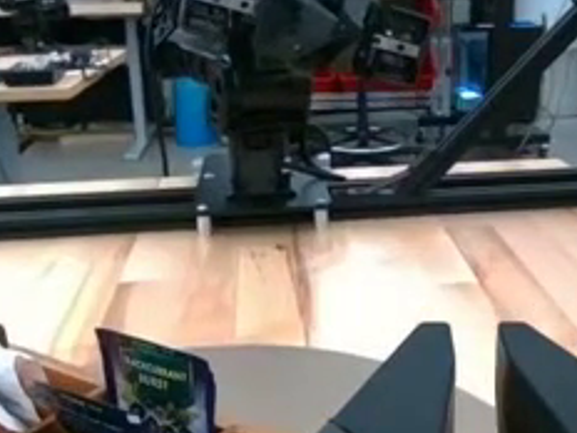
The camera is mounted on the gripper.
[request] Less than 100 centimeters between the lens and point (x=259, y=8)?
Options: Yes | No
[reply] Yes
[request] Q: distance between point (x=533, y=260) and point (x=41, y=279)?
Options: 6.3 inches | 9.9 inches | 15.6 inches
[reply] 15.6 inches
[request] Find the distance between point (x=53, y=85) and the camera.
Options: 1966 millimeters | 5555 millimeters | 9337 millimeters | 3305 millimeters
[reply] 1966 millimeters
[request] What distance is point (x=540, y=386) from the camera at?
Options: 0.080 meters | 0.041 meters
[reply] 0.080 meters
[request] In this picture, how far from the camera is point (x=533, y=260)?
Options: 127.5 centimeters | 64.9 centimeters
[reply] 64.9 centimeters
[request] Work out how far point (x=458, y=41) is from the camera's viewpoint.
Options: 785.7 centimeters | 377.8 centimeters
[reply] 377.8 centimeters
